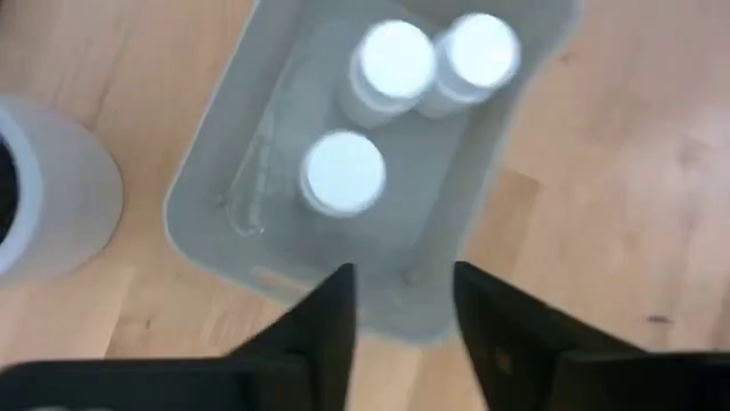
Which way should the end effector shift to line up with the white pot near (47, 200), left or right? left
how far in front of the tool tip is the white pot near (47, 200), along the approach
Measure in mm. 40
